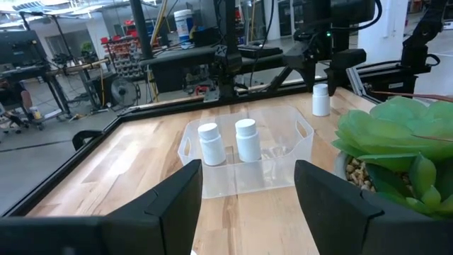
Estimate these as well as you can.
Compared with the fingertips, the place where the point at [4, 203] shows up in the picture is lower.
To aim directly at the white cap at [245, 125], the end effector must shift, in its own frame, down.
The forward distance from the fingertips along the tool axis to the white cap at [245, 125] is 28.6 cm.
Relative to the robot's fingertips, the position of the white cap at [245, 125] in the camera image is higher.
